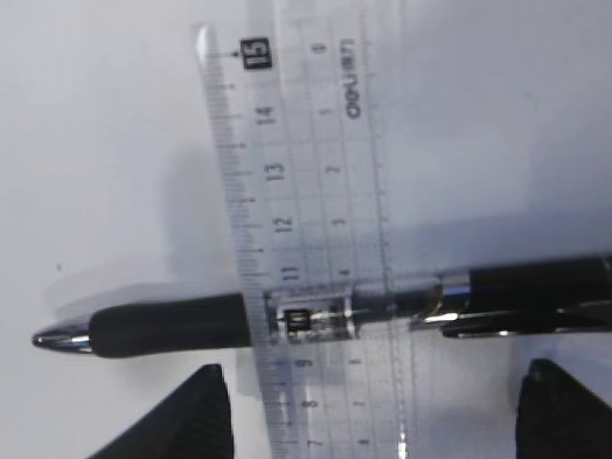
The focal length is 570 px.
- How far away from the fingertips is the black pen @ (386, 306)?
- 1.7 cm
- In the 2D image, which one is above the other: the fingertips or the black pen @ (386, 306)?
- the black pen @ (386, 306)
